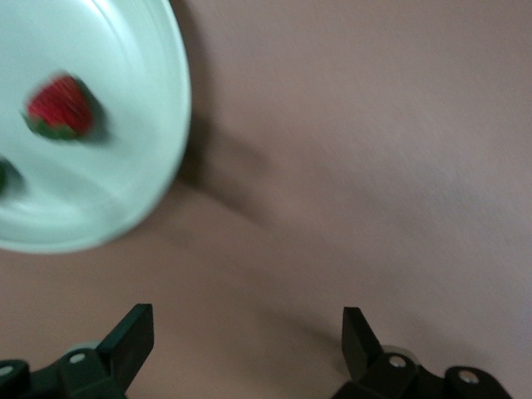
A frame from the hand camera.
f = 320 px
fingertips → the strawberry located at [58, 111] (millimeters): 148
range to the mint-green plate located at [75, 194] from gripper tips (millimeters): 139
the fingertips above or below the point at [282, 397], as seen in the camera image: above
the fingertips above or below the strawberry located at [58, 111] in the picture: below
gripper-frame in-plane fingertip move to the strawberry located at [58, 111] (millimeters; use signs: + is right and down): (-99, -109)
